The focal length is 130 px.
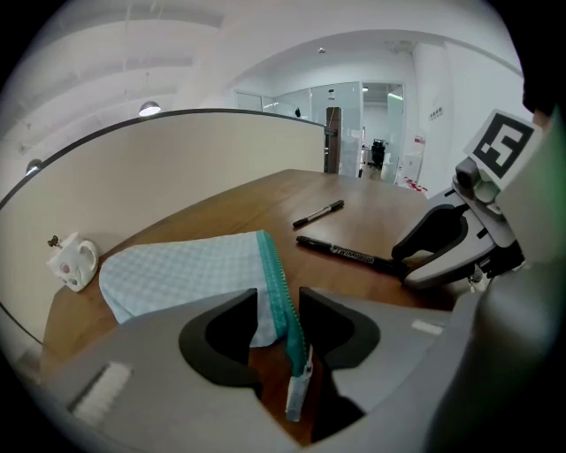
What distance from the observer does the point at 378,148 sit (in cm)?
299.2

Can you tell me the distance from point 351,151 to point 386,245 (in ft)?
11.682

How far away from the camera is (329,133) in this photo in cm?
119.0

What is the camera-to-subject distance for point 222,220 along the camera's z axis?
256 mm

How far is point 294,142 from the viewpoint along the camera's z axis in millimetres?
650

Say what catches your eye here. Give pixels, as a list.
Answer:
- teal zipper (271, 270)

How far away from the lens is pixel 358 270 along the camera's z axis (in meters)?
0.138

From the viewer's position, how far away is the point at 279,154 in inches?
23.02

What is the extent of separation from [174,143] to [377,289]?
0.489 m

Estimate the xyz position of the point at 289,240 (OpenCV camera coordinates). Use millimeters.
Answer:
(14, 24, 194)

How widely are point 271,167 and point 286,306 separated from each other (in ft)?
1.887

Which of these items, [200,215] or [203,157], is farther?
[203,157]

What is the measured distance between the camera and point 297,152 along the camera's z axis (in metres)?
0.698

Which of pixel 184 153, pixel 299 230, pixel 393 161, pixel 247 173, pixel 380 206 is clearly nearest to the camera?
pixel 299 230

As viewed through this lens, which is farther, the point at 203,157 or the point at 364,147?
the point at 364,147

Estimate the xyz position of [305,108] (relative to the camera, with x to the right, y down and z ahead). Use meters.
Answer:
(0.679, -3.086, 2.855)

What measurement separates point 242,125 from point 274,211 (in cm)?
36.5

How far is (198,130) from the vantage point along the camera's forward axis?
295mm
